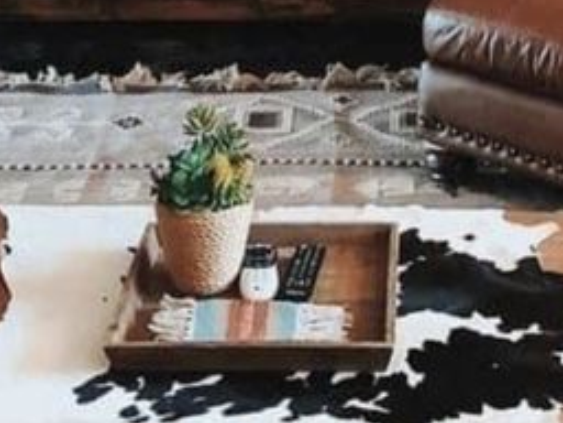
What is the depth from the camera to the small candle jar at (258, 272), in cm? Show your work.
Opposite edges: (258, 242), (258, 303)
Physical span across the view ≈ 8.0 cm
Span in pixels = 303 - 242 = 61 px
Focal length ≈ 1870 px
Depth = focal length · physical span / span in pixels = 1870 · 8.0 / 61 = 245.2 cm
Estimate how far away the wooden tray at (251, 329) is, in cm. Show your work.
Opposite edges: (121, 300), (397, 298)
Physical span across the view ≈ 36.0 cm
Span in pixels = √((397 - 121)² + (300 - 298)²) = 276 px
Depth = focal length · physical span / span in pixels = 1870 · 36.0 / 276 = 243.9 cm
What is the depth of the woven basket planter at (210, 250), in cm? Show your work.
Opposite edges: (154, 231), (250, 231)
Physical span across the view ≈ 12.6 cm
Span in pixels = 250 - 154 = 96 px
Depth = focal length · physical span / span in pixels = 1870 · 12.6 / 96 = 245.4 cm
